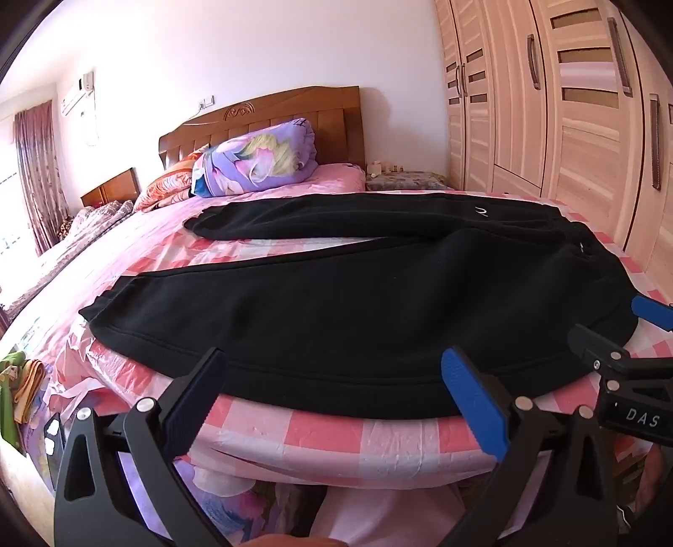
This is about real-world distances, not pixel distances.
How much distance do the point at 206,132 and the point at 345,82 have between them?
118.9 centimetres

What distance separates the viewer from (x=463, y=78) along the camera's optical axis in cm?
100.0

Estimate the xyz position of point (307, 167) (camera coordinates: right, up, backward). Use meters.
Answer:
(-0.161, 0.620, -1.380)

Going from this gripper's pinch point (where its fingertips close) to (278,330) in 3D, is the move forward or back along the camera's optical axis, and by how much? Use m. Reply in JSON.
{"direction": "forward", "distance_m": 0.080}

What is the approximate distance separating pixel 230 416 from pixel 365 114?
196.6 centimetres

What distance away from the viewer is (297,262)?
301 mm

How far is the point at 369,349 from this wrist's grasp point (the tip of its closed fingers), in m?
0.059

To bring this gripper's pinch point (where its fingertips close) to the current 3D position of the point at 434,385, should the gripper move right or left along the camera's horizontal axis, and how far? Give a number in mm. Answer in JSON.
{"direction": "right", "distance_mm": 62}

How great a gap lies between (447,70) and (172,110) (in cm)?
234.7

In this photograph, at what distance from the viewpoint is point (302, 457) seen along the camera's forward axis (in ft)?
0.414

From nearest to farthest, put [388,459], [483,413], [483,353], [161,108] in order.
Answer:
[483,413], [388,459], [483,353], [161,108]

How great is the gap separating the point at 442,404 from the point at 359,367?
0.202 feet

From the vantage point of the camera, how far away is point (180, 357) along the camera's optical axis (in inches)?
7.64

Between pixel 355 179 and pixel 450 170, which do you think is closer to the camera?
pixel 355 179

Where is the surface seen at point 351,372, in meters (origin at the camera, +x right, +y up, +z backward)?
(0.011, -0.064, -0.167)

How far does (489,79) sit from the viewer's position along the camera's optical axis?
0.732 meters

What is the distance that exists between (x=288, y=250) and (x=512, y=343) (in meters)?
0.280

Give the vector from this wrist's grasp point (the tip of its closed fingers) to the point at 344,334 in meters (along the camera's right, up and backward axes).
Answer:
(0.007, -0.010, -0.067)

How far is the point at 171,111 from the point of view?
5.617 ft

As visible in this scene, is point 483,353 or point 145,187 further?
point 145,187

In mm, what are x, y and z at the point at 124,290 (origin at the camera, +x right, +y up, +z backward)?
(-322, -21, -300)

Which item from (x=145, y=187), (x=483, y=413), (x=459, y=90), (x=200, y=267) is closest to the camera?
(x=483, y=413)

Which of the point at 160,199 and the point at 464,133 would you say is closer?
the point at 464,133

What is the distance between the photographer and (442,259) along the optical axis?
247mm

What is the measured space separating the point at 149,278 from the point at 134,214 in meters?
1.851

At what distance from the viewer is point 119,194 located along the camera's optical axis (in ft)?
7.273

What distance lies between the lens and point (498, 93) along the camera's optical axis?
706 millimetres
